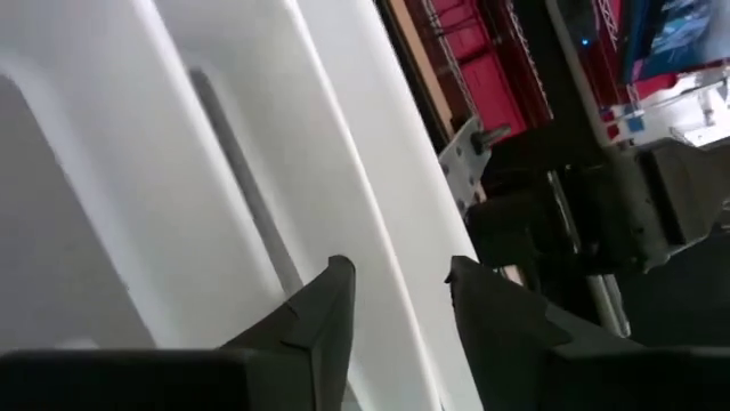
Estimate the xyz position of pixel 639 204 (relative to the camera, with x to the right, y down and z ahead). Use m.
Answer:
(0.171, -0.003, 0.230)

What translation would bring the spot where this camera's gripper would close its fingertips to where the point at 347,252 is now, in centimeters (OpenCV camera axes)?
(-1.9, -0.1, 4.1)

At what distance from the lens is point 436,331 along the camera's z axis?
20.0 centimetres

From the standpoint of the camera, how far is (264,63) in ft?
0.45

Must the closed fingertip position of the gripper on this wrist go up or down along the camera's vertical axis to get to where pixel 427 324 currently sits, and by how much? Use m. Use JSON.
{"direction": "down", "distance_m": 0.043}

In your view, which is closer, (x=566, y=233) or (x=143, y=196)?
(x=143, y=196)

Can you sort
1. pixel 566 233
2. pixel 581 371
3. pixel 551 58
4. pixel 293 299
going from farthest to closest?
1. pixel 551 58
2. pixel 566 233
3. pixel 293 299
4. pixel 581 371

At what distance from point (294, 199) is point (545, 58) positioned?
674mm

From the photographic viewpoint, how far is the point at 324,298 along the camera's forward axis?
75mm

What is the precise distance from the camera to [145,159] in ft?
0.31

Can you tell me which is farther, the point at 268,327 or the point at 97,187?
the point at 97,187

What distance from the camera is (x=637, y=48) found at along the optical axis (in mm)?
928

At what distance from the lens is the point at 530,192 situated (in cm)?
27.4

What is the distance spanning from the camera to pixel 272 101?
0.14 meters

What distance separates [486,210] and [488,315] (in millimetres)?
223

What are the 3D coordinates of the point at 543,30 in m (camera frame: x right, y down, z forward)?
(0.316, -0.322, 0.660)

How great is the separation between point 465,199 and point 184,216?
237 mm

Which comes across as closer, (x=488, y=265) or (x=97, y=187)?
(x=97, y=187)

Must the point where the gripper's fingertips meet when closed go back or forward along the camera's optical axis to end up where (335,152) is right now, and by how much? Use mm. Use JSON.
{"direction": "forward", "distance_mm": 32}

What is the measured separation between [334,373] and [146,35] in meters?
0.09

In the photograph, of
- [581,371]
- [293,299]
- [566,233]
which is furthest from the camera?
[566,233]

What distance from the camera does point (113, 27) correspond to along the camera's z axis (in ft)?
0.28

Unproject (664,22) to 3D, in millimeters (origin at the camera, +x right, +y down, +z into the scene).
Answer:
(673, -424, 831)

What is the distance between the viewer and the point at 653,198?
23.0 centimetres

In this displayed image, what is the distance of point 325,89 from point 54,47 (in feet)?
0.25

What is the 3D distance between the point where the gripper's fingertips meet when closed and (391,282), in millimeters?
41

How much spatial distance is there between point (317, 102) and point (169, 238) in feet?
0.23
